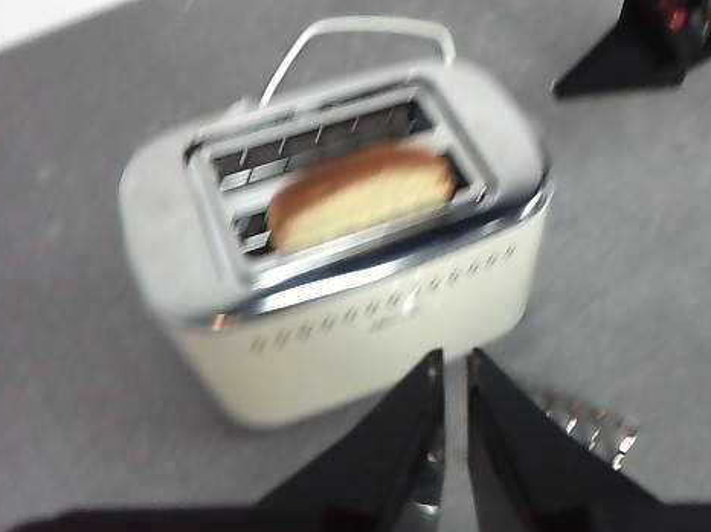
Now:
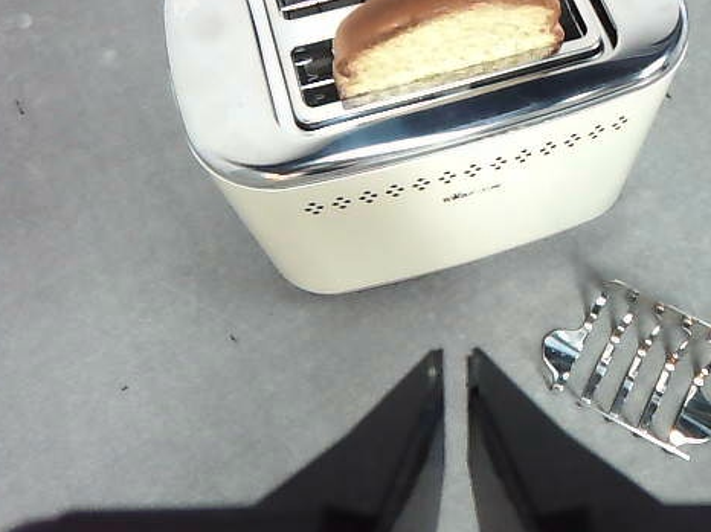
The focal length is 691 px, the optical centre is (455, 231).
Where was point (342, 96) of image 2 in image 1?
[277, 251]
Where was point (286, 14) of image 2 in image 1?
[224, 191]
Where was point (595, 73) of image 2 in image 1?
[485, 213]
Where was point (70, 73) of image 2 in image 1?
[17, 250]
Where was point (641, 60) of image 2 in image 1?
[520, 200]
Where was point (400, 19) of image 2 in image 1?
[323, 186]
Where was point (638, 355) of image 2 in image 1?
hidden
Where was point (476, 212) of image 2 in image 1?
[401, 336]
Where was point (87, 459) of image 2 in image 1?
out of view
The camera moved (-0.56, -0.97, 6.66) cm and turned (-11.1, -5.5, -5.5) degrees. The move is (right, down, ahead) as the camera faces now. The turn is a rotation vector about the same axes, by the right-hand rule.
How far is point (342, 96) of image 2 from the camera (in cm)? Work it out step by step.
Same point in image 1: (277, 251)
Lens distortion: small
Without the rotation = (277, 251) rotated by (11.1, 5.5, 5.5) degrees = (350, 103)
Shift in x = 350 - 342 = 8 px, too small to triangulate
Depth ≈ 30.7 cm
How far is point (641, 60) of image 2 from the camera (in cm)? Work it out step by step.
Same point in image 1: (520, 200)
Lens distortion: small
Without the rotation = (520, 200) rotated by (11.1, 5.5, 5.5) degrees = (600, 72)
Shift in x = 600 - 641 = -41 px
Pixels from centre = 600 - 455 = 145 px
Depth = (focal length · move right - pixels from centre · move ahead) / shift = (691 · (-0.56) - 145 · 6.66) / (-41) = (-386.96 - 965.7) / (-41) = -1352.66 / (-41) = 33.0 cm
